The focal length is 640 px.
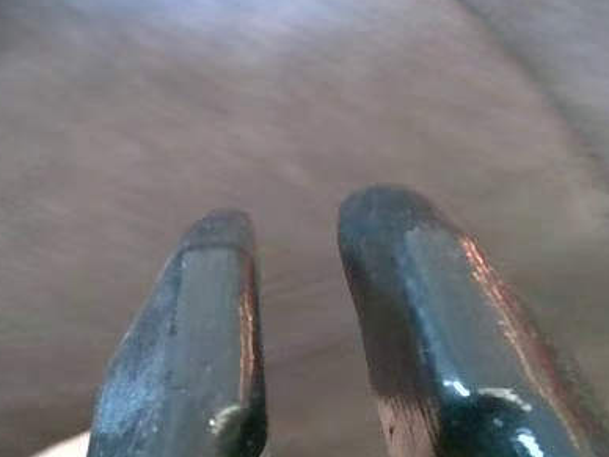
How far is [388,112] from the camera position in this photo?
39.5 cm

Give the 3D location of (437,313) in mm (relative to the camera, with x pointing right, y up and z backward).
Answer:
(13, -8, -64)

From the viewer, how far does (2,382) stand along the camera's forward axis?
1.057ft

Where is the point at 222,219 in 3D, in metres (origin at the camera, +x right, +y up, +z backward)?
(-0.011, 0.001, -0.082)

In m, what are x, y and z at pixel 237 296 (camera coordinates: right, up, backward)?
(-0.007, -0.007, -0.066)

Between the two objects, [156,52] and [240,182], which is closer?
[240,182]

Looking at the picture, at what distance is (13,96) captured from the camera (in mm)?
390

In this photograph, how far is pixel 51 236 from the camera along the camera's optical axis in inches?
13.00

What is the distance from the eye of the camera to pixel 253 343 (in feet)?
0.203

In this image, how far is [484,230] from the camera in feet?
1.270

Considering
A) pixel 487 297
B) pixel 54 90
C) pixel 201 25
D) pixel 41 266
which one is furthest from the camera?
pixel 201 25

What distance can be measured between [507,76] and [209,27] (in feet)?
0.677

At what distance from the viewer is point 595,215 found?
1.338 feet

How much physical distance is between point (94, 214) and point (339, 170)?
0.463 feet

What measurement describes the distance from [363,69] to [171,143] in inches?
5.36

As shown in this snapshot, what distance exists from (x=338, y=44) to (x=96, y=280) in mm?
225

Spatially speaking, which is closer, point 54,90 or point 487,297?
point 487,297

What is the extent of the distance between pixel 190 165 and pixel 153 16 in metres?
0.168

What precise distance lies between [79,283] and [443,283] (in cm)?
29.5

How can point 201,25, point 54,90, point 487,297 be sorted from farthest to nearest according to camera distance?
point 201,25 → point 54,90 → point 487,297

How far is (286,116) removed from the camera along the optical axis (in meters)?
0.381

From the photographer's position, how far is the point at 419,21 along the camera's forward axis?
46.8 cm
